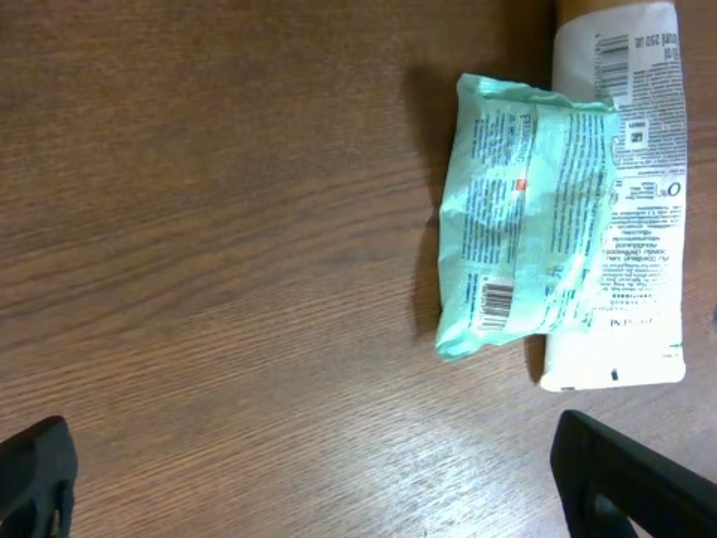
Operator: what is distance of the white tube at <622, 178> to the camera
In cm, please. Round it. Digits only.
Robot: 24
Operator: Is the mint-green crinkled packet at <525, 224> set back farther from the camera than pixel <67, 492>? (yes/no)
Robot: yes
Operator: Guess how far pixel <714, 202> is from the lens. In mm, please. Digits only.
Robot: 340
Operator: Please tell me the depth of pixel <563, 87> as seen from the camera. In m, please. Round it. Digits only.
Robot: 0.24
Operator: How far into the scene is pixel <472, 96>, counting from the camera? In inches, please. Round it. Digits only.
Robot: 8
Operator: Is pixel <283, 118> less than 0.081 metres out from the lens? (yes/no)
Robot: no
